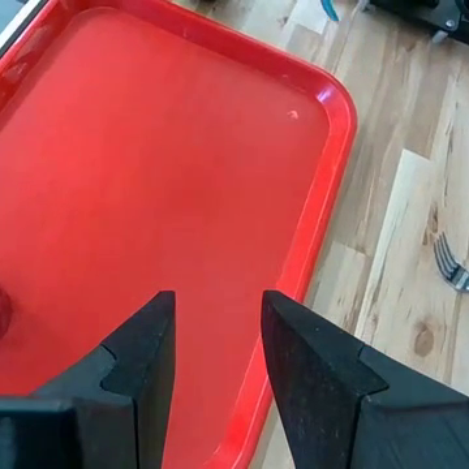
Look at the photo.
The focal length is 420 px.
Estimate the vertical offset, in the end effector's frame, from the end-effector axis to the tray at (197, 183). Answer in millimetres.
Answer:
down by 37 mm
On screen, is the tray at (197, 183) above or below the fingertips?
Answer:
above
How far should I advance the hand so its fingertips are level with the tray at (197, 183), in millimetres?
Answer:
320 mm
